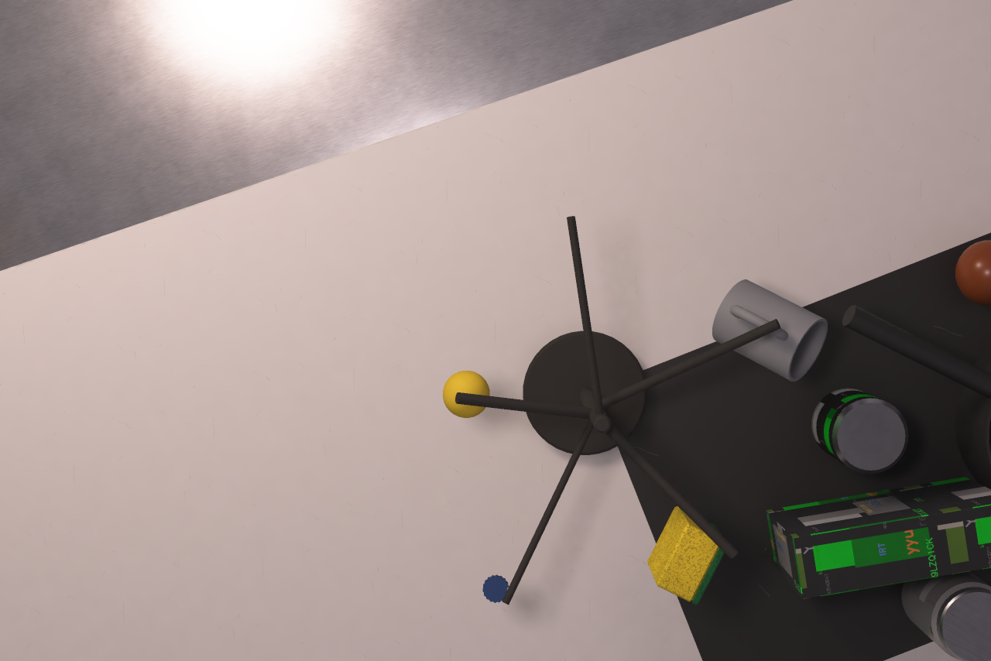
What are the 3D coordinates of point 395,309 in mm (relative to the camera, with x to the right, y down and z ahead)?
(-104, -22, 1639)

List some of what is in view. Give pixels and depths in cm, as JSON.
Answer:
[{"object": "can", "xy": [860, 430], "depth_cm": 153.5}, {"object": "ball", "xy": [464, 386], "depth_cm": 141.2}]

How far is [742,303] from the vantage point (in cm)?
149.9

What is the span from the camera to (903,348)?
150.8cm

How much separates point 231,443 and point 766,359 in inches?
22.03

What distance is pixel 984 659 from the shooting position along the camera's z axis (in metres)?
1.52

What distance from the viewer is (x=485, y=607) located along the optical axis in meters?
1.66

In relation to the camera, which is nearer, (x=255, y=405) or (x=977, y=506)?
(x=977, y=506)

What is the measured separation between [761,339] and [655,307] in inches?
7.03

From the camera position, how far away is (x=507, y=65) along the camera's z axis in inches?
99.59

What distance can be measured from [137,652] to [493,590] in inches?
17.60

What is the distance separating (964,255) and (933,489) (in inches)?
9.44

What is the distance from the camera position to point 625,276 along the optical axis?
1.64 m

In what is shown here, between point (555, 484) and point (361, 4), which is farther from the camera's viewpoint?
point (361, 4)

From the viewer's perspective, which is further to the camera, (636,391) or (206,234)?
(206,234)

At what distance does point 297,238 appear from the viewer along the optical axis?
1.64 metres

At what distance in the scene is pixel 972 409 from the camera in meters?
1.58

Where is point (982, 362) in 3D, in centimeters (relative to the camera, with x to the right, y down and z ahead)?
(49.9, 3.3, 162.2)
